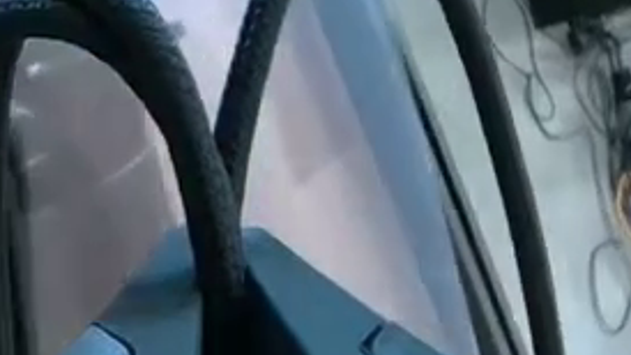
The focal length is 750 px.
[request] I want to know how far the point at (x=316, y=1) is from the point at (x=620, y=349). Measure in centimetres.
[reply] 266.5 centimetres
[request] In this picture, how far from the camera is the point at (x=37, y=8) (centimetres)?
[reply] 9.0 centimetres
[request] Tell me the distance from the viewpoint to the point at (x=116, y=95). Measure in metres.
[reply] 0.211 metres
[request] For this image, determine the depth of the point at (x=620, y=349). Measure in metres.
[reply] 2.696 metres
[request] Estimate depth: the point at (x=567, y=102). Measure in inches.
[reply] 107.7 inches
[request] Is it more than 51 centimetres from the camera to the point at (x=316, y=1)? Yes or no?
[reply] no
